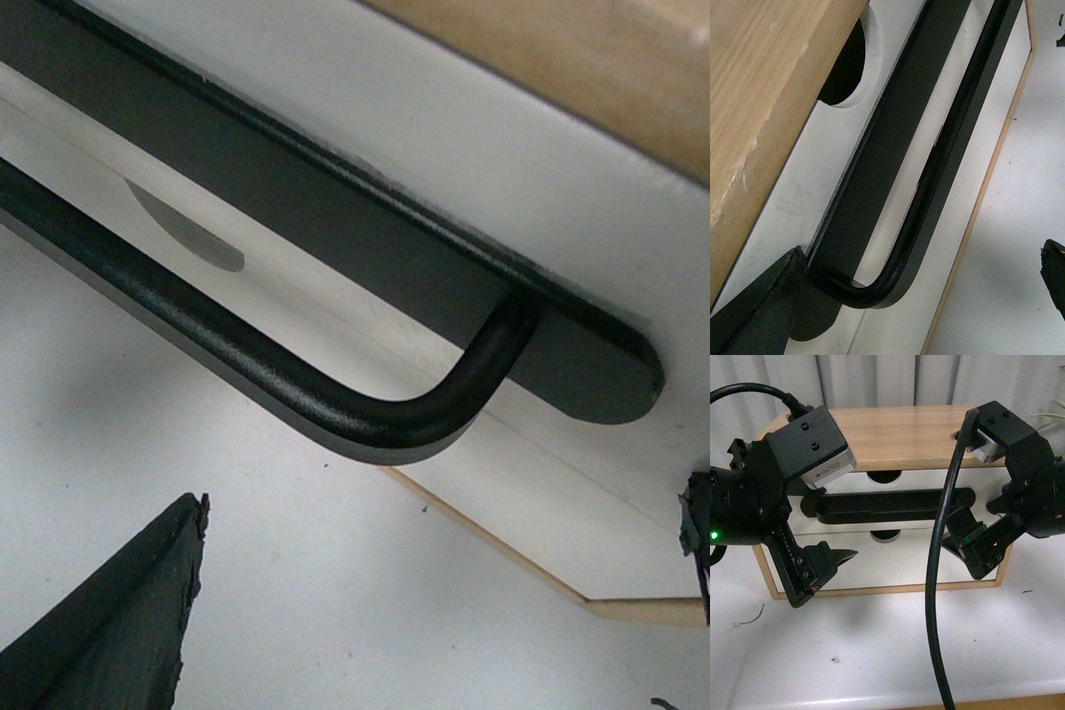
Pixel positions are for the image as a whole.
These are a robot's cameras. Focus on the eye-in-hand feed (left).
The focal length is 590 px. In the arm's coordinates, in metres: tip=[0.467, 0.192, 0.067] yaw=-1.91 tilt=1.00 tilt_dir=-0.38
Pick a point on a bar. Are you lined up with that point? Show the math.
Bar: at (475, 372)
Spot straight below the gripper: (417, 494)
Error right in the image ≈ 0.003 m
Error up in the image ≈ 0.009 m
Image right, in the arm's axes = (cos(yaw), sin(yaw)) = (cos(-1.91), sin(-1.91)) = (-0.333, -0.943)
Image up, in the arm's axes = (-sin(yaw), cos(yaw)) = (0.943, -0.333)
Move = error right × image right + error up × image up = 0.003 × (-0.333, -0.943) + 0.009 × (0.943, -0.333) = (0.007, -0.006) m
Target = tip + move = (0.467, 0.192) + (0.007, -0.006) = (0.474, 0.186) m
Length of the move = √(0.007² + (-0.006)²) = 0.009 m
Lined up (within 0.02 m)? 0.009 < 0.02, so yes
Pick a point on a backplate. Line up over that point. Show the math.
Backplate: at (609, 372)
Spot straight below the gripper: (417, 494)
Error right in the image ≈ 0.023 m
Error up in the image ≈ 0.010 m
Image right, in the arm's axes = (cos(yaw), sin(yaw)) = (cos(-1.91), sin(-1.91)) = (-0.333, -0.943)
Image up, in the arm's axes = (-sin(yaw), cos(yaw)) = (0.943, -0.333)
Move = error right × image right + error up × image up = 0.023 × (-0.333, -0.943) + 0.010 × (0.943, -0.333) = (0.002, -0.025) m
Target = tip + move = (0.467, 0.192) + (0.002, -0.025) = (0.469, 0.167) m
Length of the move = √(0.002² + (-0.025)²) = 0.025 m
Already lined up (within 0.02 m)? 0.025 ≥ 0.02, so no
